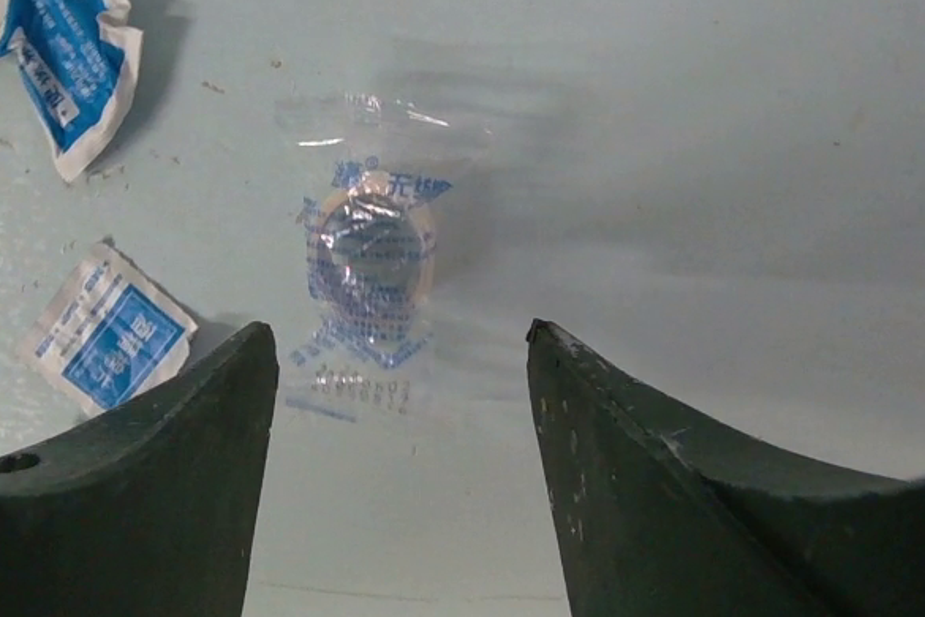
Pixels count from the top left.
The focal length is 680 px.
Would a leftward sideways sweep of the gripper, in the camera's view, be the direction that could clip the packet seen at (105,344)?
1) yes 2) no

1)

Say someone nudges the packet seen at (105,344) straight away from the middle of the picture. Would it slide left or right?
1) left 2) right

1)

